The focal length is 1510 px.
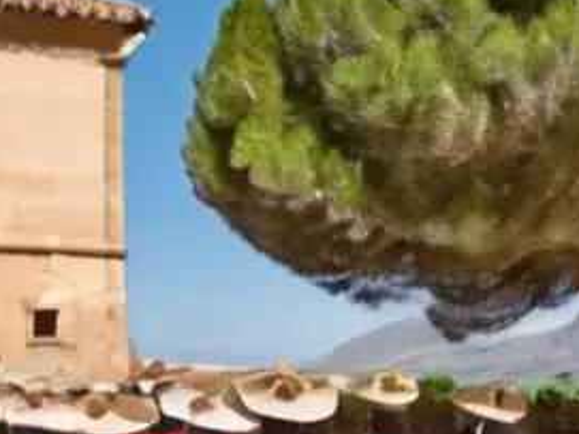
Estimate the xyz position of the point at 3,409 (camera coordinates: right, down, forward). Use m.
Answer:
(-2.70, 1.82, 14.07)

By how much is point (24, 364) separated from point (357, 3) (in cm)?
1212

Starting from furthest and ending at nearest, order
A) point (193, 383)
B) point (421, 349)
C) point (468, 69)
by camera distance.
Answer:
point (421, 349), point (193, 383), point (468, 69)

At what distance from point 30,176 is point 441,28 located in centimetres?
1248

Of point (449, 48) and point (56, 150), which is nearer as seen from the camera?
point (449, 48)

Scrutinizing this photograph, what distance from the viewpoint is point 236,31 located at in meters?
14.3

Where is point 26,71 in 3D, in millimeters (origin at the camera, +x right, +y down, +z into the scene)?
(-4236, -2360, 24290)

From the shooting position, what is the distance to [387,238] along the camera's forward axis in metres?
13.3

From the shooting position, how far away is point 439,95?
38.5 ft

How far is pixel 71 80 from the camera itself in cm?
2472

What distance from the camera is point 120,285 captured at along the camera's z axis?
81.2 ft

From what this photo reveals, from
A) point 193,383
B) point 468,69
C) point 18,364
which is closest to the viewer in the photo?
point 468,69

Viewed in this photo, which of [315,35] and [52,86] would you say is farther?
[52,86]

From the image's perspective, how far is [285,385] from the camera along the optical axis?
38.2ft

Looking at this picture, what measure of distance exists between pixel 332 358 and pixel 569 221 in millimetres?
44670

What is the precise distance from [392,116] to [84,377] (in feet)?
42.9

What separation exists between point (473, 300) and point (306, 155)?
13.0 feet

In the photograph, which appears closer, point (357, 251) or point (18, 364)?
point (357, 251)

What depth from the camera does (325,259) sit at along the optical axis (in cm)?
1441

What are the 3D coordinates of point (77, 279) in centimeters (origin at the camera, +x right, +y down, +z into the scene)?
(-342, 100, 2437)

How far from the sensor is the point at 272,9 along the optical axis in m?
14.5

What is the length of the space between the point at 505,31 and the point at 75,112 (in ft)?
45.2

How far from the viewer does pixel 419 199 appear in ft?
41.3
